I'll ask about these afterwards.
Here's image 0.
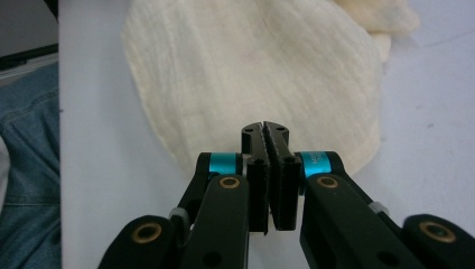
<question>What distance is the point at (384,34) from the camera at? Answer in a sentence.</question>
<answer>The estimated depth of the point at (384,34) from the camera is 19.5 centimetres.</answer>
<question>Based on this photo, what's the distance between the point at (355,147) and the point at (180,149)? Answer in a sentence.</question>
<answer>Taking depth into account, the point at (355,147) and the point at (180,149) are 9.7 centimetres apart.</answer>
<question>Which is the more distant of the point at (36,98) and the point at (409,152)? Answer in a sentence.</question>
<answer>Between the point at (36,98) and the point at (409,152), the greater distance from the camera belongs to the point at (36,98).</answer>
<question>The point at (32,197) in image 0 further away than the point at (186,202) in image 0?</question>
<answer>yes</answer>
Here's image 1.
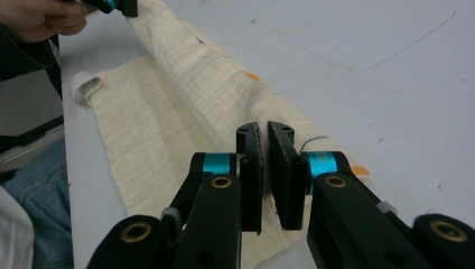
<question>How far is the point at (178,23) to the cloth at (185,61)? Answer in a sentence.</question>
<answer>The segment joining the point at (178,23) and the cloth at (185,61) has a length of 6.5 centimetres.</answer>
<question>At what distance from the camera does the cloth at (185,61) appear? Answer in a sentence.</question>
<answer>The cloth at (185,61) lies at roughly 21.4 centimetres from the camera.</answer>
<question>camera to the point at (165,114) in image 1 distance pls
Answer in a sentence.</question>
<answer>The image puts the point at (165,114) in image 1 at a depth of 24.1 centimetres.</answer>
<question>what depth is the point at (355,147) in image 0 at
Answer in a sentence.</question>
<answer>From where the picture was taken, the point at (355,147) in image 0 is about 12.9 centimetres away.</answer>
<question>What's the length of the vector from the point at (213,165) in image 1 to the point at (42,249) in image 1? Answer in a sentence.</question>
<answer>The direct distance between the point at (213,165) in image 1 and the point at (42,249) in image 1 works out to 30.7 centimetres.</answer>
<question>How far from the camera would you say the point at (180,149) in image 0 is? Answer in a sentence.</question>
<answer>The camera sees the point at (180,149) in image 0 at a depth of 14.2 centimetres.</answer>
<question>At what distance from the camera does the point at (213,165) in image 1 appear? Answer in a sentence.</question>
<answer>The point at (213,165) in image 1 appears at a camera distance of 8.3 centimetres.</answer>
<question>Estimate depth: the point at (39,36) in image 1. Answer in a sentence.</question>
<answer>The range from the camera to the point at (39,36) in image 1 is 31.3 centimetres.</answer>
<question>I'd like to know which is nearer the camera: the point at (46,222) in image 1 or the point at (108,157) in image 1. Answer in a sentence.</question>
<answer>Between the point at (46,222) in image 1 and the point at (108,157) in image 1, the one that comes first in depth is the point at (108,157) in image 1.</answer>
